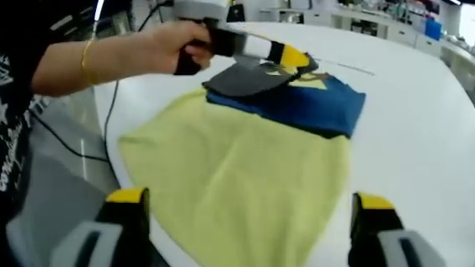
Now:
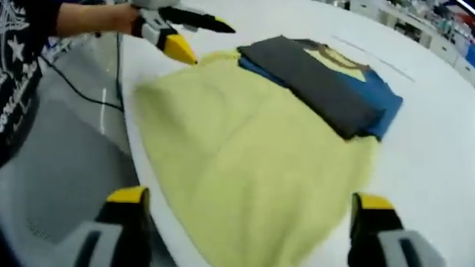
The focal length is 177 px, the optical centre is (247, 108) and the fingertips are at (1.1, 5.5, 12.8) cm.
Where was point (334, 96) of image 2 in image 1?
[299, 109]
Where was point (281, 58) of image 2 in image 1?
[246, 85]
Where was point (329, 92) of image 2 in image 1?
[294, 106]
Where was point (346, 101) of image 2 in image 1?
[311, 111]
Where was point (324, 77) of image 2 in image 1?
[288, 93]
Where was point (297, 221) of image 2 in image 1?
[290, 227]
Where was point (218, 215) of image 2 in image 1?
[218, 236]
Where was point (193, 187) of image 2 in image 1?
[190, 217]
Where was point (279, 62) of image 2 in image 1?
[245, 89]
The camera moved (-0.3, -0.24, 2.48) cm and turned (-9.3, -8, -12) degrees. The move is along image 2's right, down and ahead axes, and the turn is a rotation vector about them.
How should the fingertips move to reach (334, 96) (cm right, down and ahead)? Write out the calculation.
In image 1: (299, 109)
Lens distortion: small
Corrected for the turn = (299, 109) rotated by (9.3, 8, 12) degrees = (329, 94)
Parallax in x = 329 - 334 = -5 px, too small to triangulate
Estimated depth ~ 24.4 cm
Right of the camera ~ 13.2 cm
Down from the camera ~ -1.9 cm
Offset = (right, down, depth) - fingertips = (13.2, -1.9, 24.4) - (1.1, 5.5, 12.8) = (12.1, -7.4, 11.6) cm
If I closed now, would that point be between the fingertips? no
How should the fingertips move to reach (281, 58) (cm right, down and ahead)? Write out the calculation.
In image 1: (246, 85)
Lens distortion: small
Corrected for the turn = (246, 85) rotated by (9.3, 8, 12) degrees = (279, 58)
Parallax in x = 279 - 281 = -2 px, too small to triangulate
Estimated depth ~ 33.2 cm
Right of the camera ~ 6.7 cm
Down from the camera ~ -9.8 cm
Offset = (right, down, depth) - fingertips = (6.7, -9.8, 33.2) - (1.1, 5.5, 12.8) = (5.6, -15.3, 20.4) cm
If I closed now, would that point be between the fingertips? no
